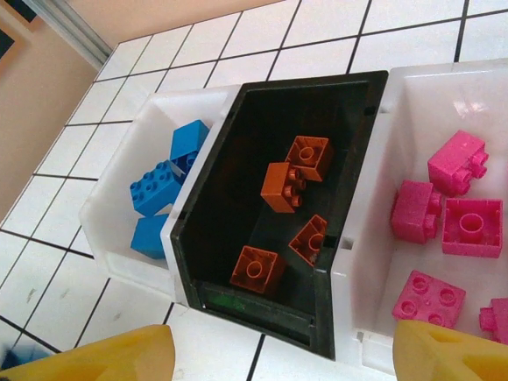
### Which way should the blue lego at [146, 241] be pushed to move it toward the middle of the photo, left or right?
Right.

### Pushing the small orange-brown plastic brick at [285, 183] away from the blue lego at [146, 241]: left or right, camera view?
Right.

